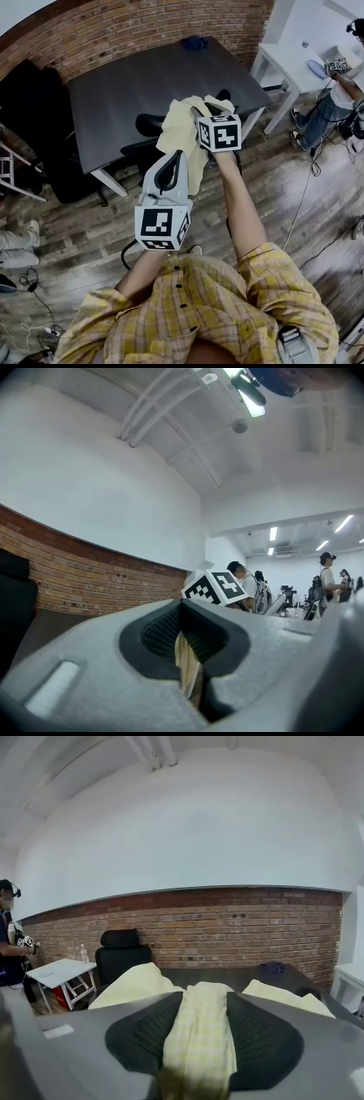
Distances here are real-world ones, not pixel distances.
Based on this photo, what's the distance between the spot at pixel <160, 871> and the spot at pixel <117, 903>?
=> Best guess: 59.3 cm.
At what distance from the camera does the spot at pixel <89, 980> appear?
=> Depth: 128.6 cm.
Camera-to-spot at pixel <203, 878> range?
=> I'd estimate 94.0 cm.
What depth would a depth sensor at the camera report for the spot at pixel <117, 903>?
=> The spot at pixel <117, 903> sits about 128.7 cm away.
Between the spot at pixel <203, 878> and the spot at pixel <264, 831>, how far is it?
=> Approximately 62.5 cm.
